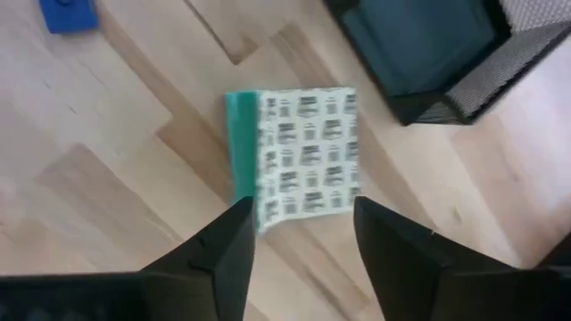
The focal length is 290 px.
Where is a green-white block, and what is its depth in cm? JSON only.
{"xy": [299, 147], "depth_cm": 18.1}
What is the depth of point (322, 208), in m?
0.189
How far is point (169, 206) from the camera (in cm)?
17.0
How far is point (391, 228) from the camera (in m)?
0.079
